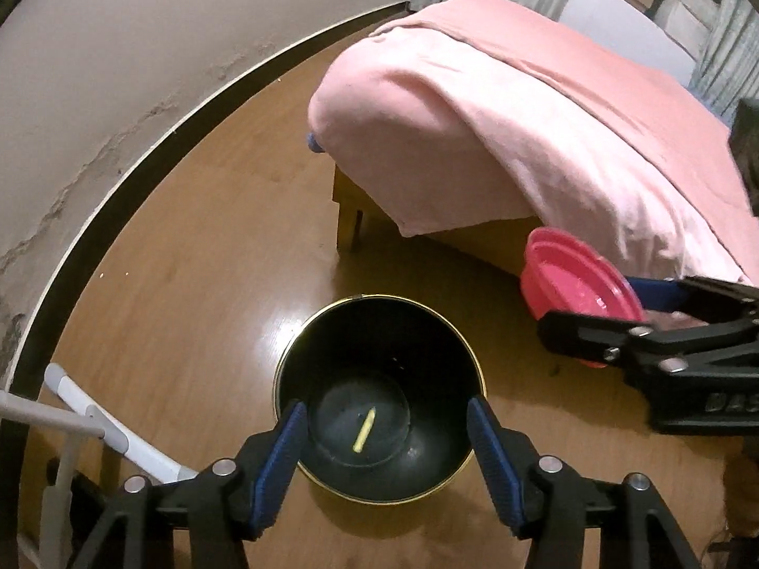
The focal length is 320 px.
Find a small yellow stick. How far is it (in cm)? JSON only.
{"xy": [364, 430], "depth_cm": 54.6}
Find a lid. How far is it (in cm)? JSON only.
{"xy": [576, 280], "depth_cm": 16.0}
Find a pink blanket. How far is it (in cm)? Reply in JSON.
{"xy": [540, 123], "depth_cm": 27.3}
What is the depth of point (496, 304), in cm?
71.2
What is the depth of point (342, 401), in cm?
55.6
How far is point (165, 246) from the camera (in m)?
0.62
